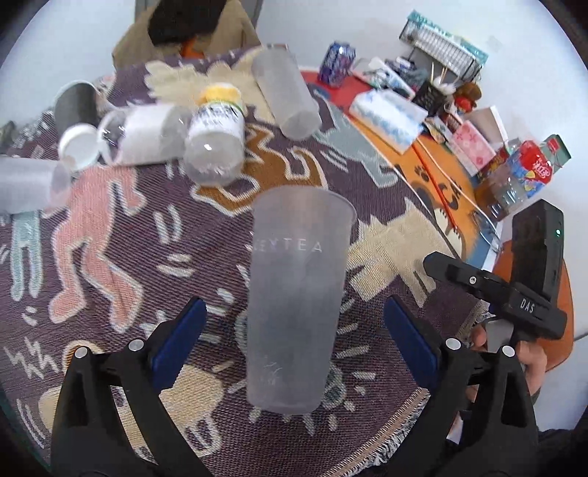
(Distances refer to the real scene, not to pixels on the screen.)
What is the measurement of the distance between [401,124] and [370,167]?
0.130 meters

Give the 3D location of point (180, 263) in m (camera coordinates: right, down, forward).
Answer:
(-0.101, 0.025, 0.183)

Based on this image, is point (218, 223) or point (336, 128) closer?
point (218, 223)

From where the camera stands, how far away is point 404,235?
0.275 metres

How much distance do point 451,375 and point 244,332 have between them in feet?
0.522

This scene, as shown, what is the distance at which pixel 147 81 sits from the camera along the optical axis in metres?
0.268

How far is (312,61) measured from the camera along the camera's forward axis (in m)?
0.946

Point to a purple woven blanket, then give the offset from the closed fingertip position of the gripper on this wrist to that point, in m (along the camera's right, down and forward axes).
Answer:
[153,226], offset (-0.136, -0.043, 0.059)

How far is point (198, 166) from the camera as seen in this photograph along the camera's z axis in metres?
0.196

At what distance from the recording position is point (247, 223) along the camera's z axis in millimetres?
220

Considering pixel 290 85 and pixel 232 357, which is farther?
pixel 290 85

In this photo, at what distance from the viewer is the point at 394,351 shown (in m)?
0.201

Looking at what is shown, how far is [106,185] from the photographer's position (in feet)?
0.617

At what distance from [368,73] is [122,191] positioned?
735mm

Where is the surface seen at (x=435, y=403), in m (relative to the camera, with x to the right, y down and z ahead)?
(0.041, 0.048, 0.041)

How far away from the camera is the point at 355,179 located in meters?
0.297

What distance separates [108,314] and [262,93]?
1.215ft

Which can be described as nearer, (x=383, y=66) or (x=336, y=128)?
(x=336, y=128)
